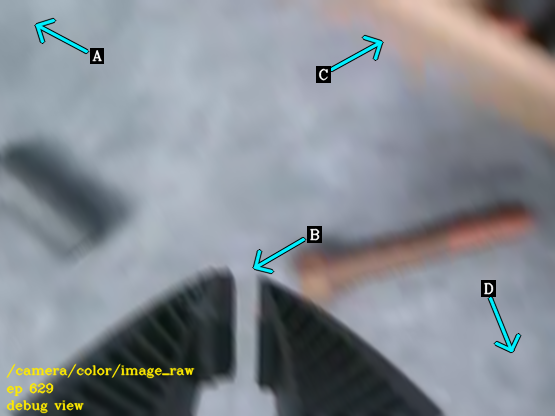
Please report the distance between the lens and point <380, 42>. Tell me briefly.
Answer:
Looks like 201 mm.
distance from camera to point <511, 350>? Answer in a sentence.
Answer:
I'd estimate 222 mm.
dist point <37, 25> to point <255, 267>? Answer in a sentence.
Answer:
They're about 96 mm apart.
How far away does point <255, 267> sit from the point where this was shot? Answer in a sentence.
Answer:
It's roughly 215 mm from the lens.
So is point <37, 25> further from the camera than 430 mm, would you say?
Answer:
No.
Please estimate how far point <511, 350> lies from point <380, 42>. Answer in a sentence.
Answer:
It's about 106 mm.
